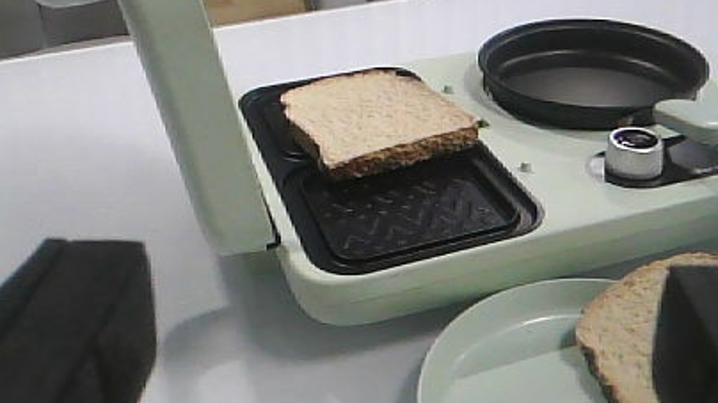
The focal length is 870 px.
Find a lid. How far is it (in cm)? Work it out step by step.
Position in the image: (160, 0)
Opposite edges: (144, 66), (213, 43)
Size in the image = sqrt((213 - 144)^2 + (66 - 43)^2) = 73 px
Real size ≈ 3.0 cm
Depth = focal length * real size / size in the image = 870 * 3.0 / 73 = 35.8 cm
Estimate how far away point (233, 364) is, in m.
0.473
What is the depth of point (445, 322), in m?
0.498
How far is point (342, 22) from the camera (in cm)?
94.3
